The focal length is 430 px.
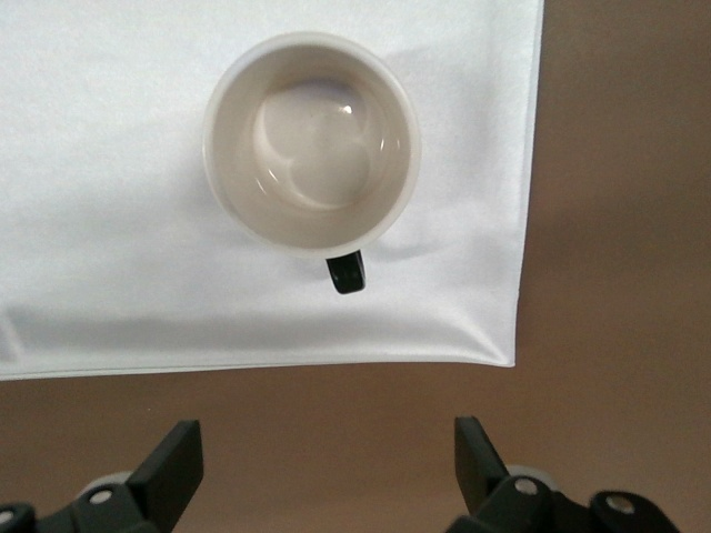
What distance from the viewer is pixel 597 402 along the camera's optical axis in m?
0.330

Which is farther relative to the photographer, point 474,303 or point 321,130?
point 474,303

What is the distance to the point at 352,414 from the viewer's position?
33.0 cm

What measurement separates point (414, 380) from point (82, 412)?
255 mm

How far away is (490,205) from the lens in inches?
10.80

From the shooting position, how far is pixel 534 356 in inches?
12.45

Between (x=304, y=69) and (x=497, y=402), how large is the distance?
0.882 ft

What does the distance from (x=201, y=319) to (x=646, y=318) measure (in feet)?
1.039

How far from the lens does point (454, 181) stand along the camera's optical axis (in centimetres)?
26.9

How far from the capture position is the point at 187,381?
0.319 metres

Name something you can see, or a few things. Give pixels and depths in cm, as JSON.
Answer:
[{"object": "white mug", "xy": [311, 143], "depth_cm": 26.2}]

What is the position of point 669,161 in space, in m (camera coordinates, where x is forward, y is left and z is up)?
(0.272, -0.199, 0.068)

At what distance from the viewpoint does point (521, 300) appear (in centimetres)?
30.1

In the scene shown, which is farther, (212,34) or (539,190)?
(539,190)

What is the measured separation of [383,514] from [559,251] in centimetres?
26.0

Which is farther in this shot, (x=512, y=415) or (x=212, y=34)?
(x=512, y=415)

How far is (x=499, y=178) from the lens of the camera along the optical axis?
269 millimetres

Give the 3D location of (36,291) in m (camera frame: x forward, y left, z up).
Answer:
(0.290, 0.219, -0.016)
